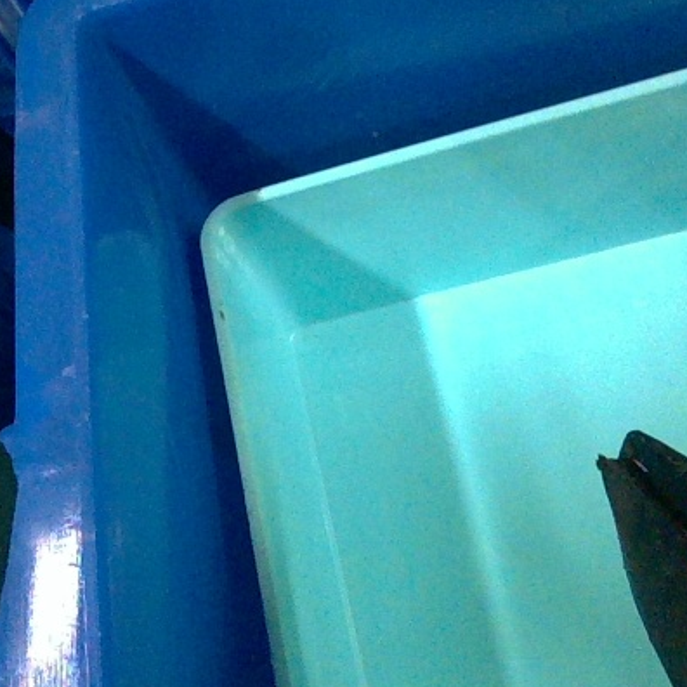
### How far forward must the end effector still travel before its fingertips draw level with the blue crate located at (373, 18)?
around 12.4 cm

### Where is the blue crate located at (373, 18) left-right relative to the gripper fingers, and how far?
right 2.4 cm

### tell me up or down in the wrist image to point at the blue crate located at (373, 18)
up

